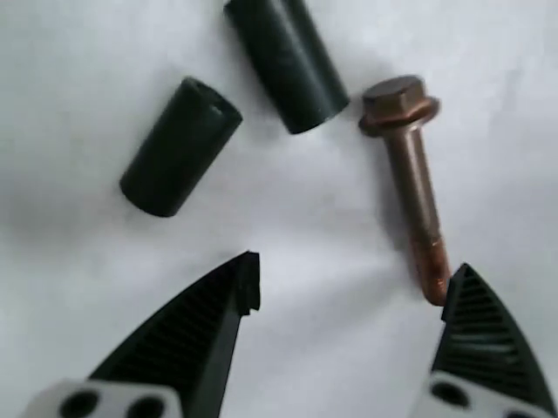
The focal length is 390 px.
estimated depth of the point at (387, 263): 5 in
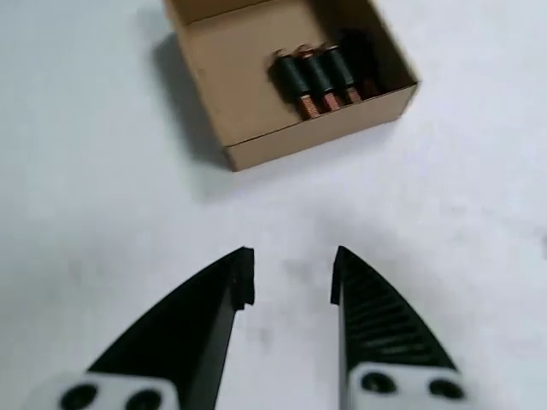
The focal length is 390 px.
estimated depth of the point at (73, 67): 13 in
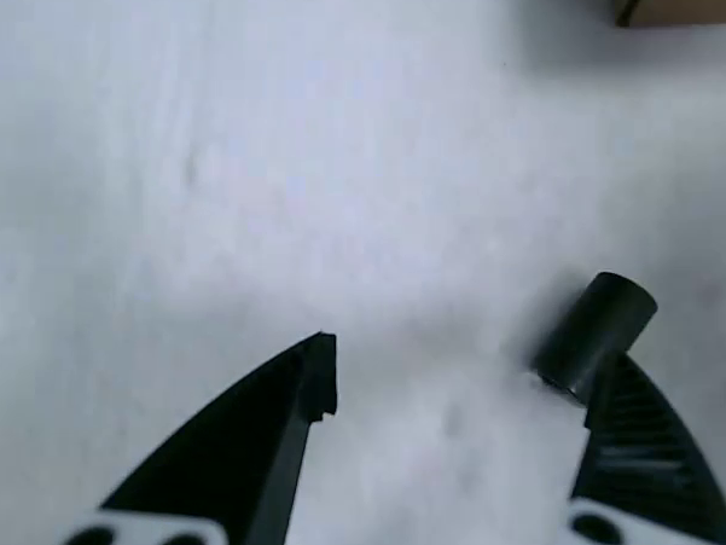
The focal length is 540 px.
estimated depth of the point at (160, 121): 7 in
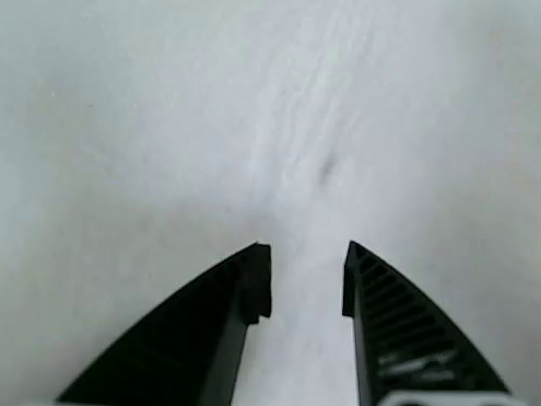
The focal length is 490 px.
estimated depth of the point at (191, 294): 4 in
